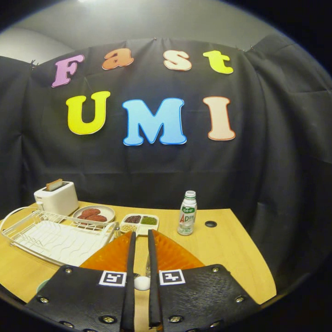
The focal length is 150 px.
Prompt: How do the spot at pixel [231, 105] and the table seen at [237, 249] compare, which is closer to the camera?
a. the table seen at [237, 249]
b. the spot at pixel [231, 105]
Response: a.

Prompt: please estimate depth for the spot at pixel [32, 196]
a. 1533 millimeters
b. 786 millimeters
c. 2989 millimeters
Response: b.

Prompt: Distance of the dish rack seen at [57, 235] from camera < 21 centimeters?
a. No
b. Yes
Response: a.

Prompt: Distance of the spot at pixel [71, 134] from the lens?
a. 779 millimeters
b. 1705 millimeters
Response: a.

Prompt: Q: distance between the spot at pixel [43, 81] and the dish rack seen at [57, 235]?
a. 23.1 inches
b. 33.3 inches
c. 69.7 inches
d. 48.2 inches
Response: d.

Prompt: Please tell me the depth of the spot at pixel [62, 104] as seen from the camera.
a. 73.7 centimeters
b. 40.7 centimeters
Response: a.

